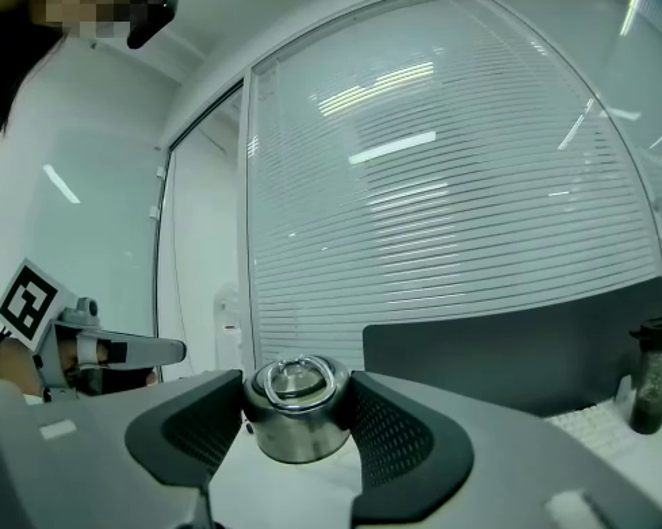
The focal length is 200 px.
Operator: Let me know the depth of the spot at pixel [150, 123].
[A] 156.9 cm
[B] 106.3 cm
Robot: [B] 106.3 cm
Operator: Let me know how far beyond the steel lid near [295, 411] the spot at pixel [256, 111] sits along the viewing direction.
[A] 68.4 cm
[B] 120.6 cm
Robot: [A] 68.4 cm
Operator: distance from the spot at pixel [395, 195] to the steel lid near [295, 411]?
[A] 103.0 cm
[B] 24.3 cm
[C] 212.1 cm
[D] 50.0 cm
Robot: [D] 50.0 cm
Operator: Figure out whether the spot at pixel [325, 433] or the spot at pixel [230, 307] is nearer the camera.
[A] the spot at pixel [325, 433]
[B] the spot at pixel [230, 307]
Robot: [A] the spot at pixel [325, 433]
